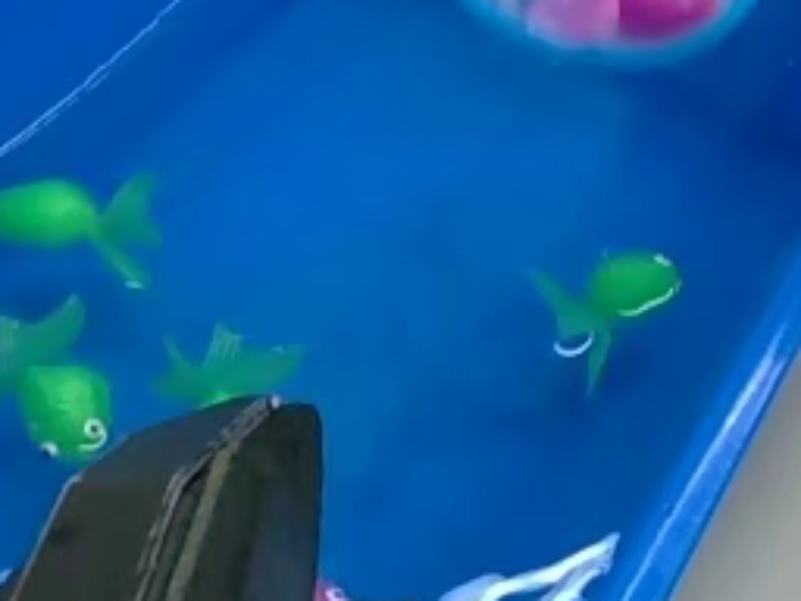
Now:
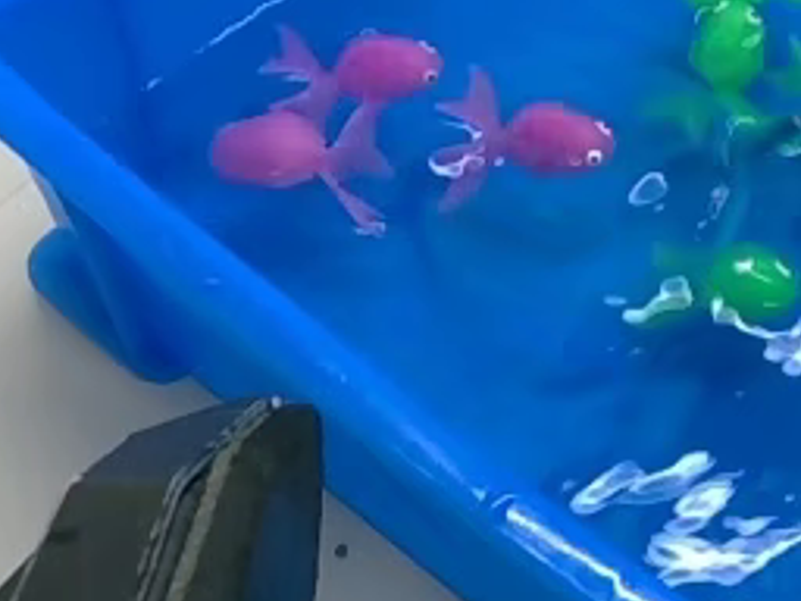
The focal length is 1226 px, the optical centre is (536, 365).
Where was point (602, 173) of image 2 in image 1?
hidden
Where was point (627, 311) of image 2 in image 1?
hidden
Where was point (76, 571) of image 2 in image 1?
on the gripper
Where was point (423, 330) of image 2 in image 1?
out of view
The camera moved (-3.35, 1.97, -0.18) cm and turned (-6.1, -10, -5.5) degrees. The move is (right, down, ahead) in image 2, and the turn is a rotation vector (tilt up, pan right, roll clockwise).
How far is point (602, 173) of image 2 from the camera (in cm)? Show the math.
Match in image 1: hidden, so can't triangulate
Estimated depth: about 27.5 cm
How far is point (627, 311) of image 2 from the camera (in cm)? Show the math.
Match in image 1: hidden, so can't triangulate
Estimated depth: about 25.7 cm
